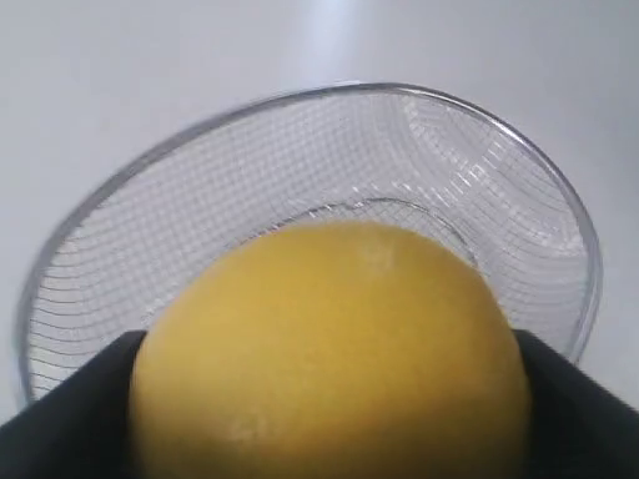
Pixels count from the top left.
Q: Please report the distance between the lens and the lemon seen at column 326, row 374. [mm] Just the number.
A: 83
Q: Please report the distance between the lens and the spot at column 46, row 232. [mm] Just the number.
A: 363
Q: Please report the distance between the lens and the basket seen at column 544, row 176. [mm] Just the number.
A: 364
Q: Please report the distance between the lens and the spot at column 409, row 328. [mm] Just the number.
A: 87
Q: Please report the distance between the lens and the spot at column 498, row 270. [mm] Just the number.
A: 384
